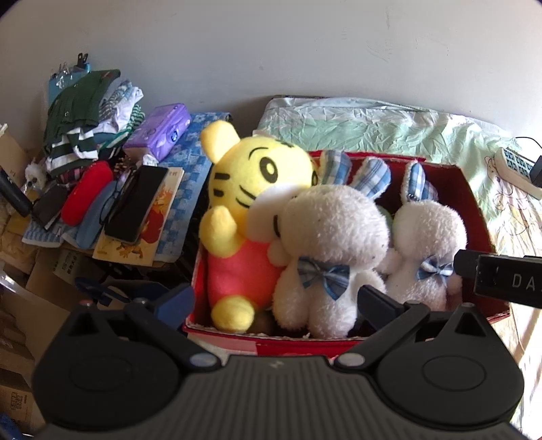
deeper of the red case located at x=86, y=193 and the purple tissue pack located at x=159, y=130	the purple tissue pack
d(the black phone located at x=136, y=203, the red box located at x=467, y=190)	20.5 inches
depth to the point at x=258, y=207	7.7 inches
